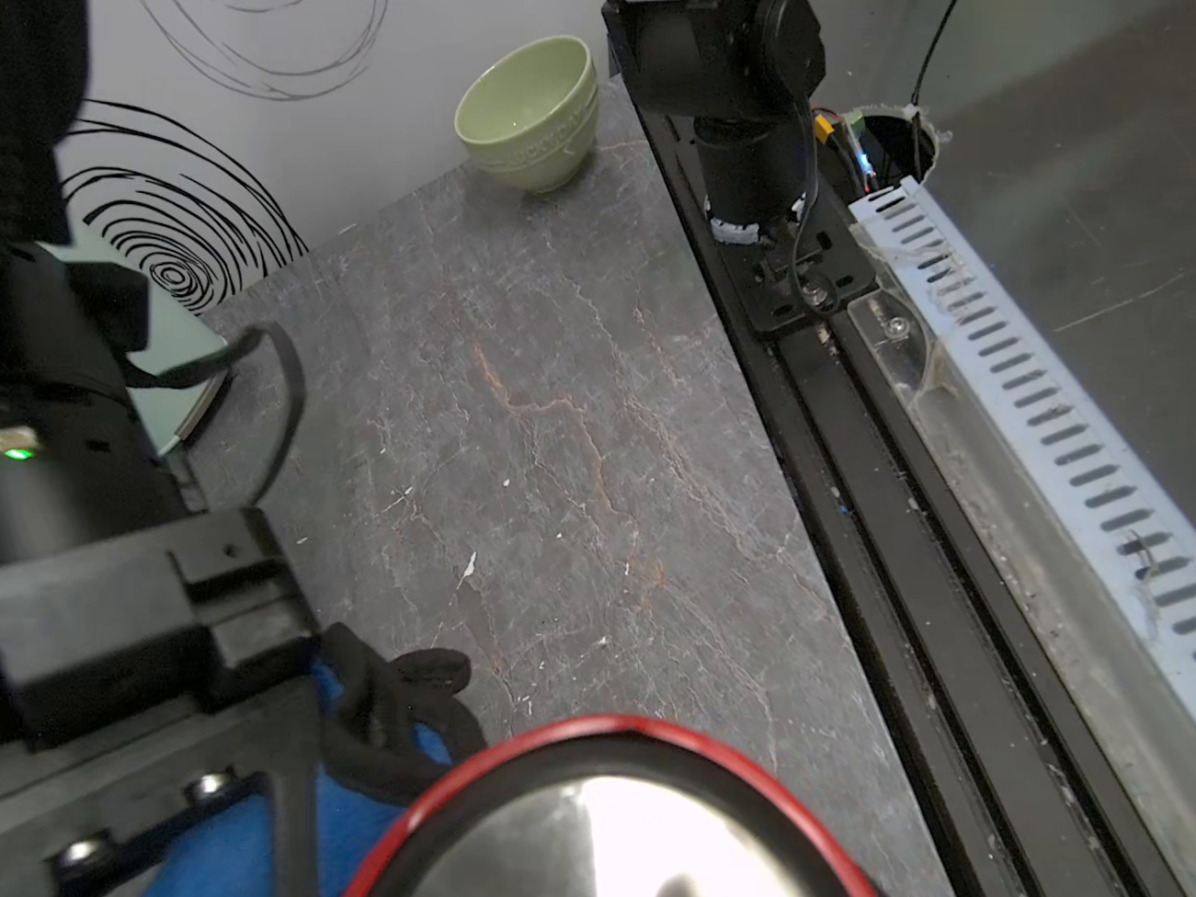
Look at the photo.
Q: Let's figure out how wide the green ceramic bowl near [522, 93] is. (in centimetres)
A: Approximately 10.6 cm
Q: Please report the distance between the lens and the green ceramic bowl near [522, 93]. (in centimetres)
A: Approximately 51.2 cm
